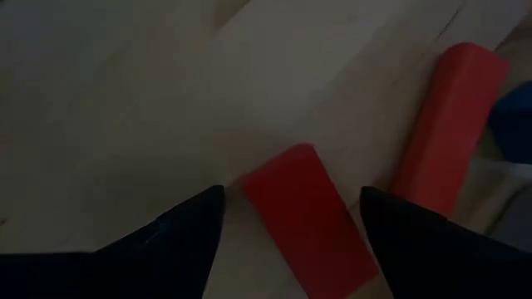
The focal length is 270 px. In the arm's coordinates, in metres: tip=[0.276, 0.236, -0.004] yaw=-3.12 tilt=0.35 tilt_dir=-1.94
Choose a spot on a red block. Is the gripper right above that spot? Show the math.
Red block: at (309, 211)
Spot straight below the gripper: (294, 195)
Gap right in the image ≈ 0.002 m
Gap up in the image ≈ -0.003 m
Image right, in the arm's axes = (cos(yaw), sin(yaw)) = (cos(-3.12), sin(-3.12)) = (-1.000, -0.022)
Image up, in the arm's axes = (-sin(yaw), cos(yaw)) = (0.022, -1.000)
Move = gap right × image right + gap up × image up = 0.002 × (-1.000, -0.022) + (-0.003) × (0.022, -1.000) = (-0.002, 0.003) m
Goal = tip + move = (0.276, 0.236) + (-0.002, 0.003) = (0.274, 0.239) m
Distance to move = √((-0.002)² + 0.003²) = 0.004 m
Lined up (within 0.02 m)? 0.004 < 0.02, so yes
